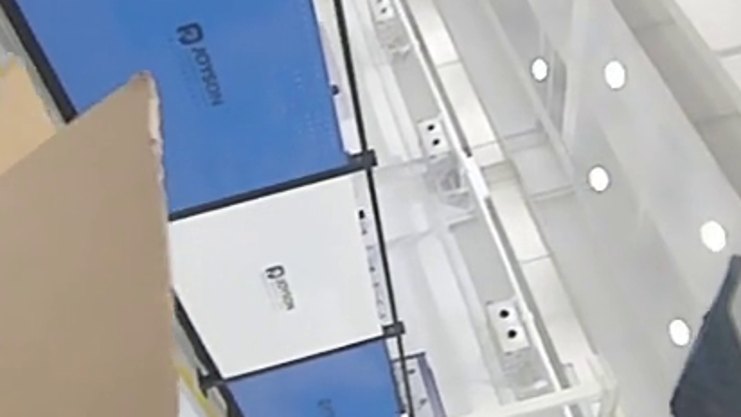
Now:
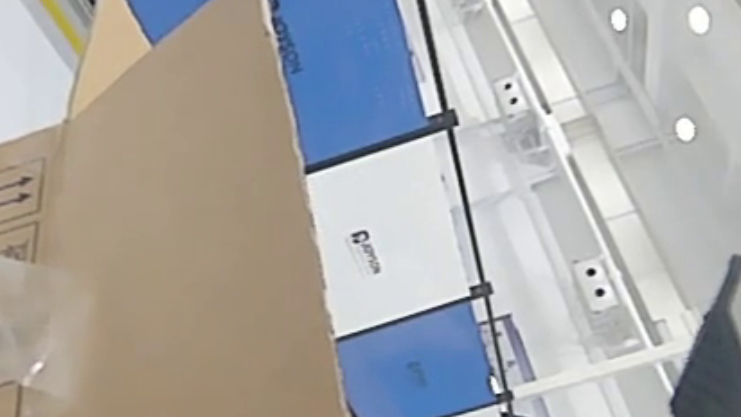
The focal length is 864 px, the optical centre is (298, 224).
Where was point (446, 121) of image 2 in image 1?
[366, 160]
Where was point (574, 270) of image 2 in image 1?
[488, 311]
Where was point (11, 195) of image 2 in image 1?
out of view
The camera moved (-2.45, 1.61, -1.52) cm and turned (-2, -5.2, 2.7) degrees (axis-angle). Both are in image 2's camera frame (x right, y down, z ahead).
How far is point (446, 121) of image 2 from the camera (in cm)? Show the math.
In image 1: (366, 160)
Lens distortion: small
With the camera's turn undone = (366, 160) rotated by (2, 5.2, -2.7) degrees = (442, 124)
Parallax in x = 442 - 446 = -4 px, too small to triangulate
Estimated depth ≈ 353.8 cm
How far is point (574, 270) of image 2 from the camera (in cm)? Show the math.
In image 1: (488, 311)
Lens distortion: small
With the camera's turn undone = (488, 311) rotated by (2, 5.2, -2.7) degrees = (575, 271)
Parallax in x = 575 - 574 = 1 px, too small to triangulate
Estimated depth ≈ 705.8 cm
